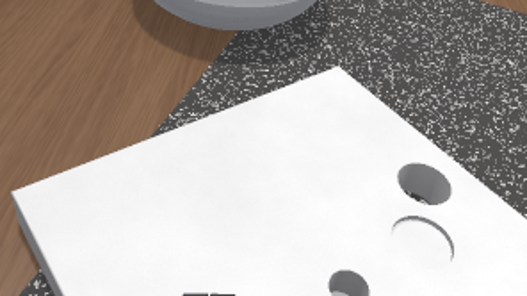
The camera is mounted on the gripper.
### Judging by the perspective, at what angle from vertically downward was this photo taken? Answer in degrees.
45 deg

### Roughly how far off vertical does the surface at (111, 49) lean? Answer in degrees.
90 deg

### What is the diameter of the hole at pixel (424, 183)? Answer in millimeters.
28 mm

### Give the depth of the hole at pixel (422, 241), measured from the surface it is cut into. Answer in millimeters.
3 mm

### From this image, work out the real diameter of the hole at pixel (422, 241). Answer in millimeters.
29 mm

